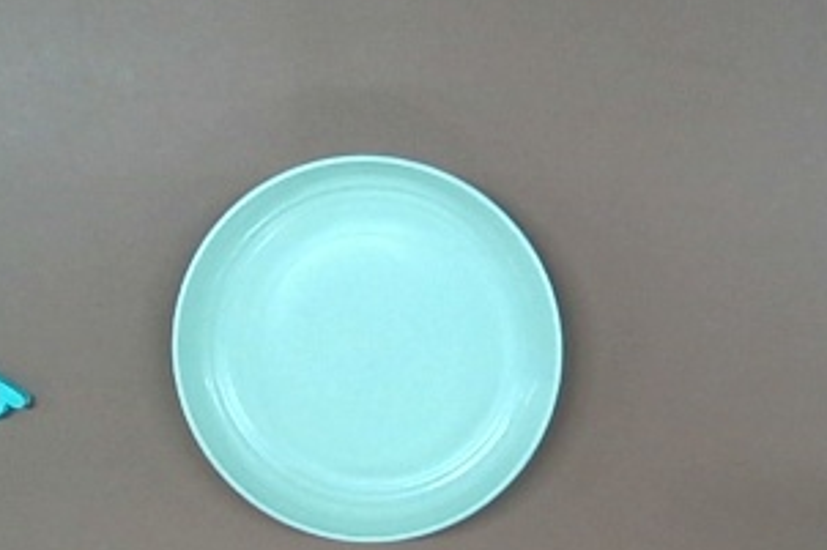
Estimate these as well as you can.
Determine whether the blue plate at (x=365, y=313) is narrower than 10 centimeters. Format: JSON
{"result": false}

